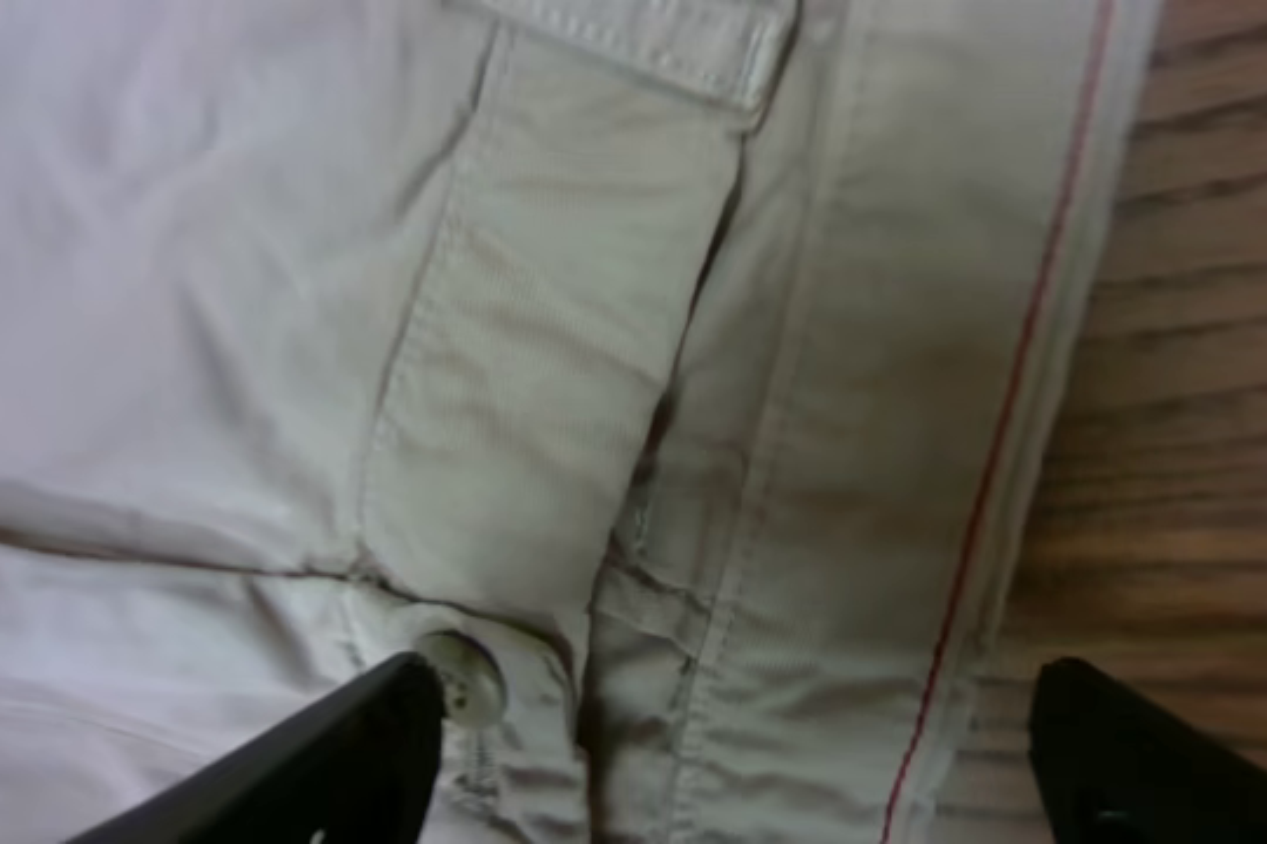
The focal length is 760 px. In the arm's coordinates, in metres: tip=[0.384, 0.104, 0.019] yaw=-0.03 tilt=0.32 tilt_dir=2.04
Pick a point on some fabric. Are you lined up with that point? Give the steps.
Fabric: at (536, 317)
Where the gripper would land: (759, 618)
Gap right in the picture ≈ -0.037 m
Gap up in the picture ≈ 0.046 m
Picture right, in the arm's axes = (cos(yaw), sin(yaw)) = (cos(-0.03), sin(-0.03)) = (1.000, -0.030)
Picture up, in the arm's axes = (-sin(yaw), cos(yaw)) = (0.030, 1.000)
Move = gap right × picture right + gap up × picture up = -0.037 × (1.000, -0.030) + 0.046 × (0.030, 1.000) = (-0.036, 0.047) m
New position = tip + move = (0.384, 0.104) + (-0.036, 0.047) = (0.348, 0.151) m
Distance to move = √((-0.036)² + 0.047²) = 0.059 m
Lined up (within 0.02 m)? 0.059 ≥ 0.02, so no
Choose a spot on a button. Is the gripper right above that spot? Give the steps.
Button: at (463, 664)
Where the gripper would land: (759, 618)
Gap right in the picture ≈ -0.052 m
Gap up in the picture ≈ -0.014 m
Picture right, in the arm's axes = (cos(yaw), sin(yaw)) = (cos(-0.03), sin(-0.03)) = (1.000, -0.030)
Picture up, in the arm's axes = (-sin(yaw), cos(yaw)) = (0.030, 1.000)
Move = gap right × picture right + gap up × picture up = -0.052 × (1.000, -0.030) + (-0.014) × (0.030, 1.000) = (-0.052, -0.012) m
New position = tip + move = (0.384, 0.104) + (-0.052, -0.012) = (0.332, 0.092) m
Distance to move = √((-0.052)² + (-0.012)²) = 0.053 m
Lined up (within 0.02 m)? 0.053 ≥ 0.02, so no
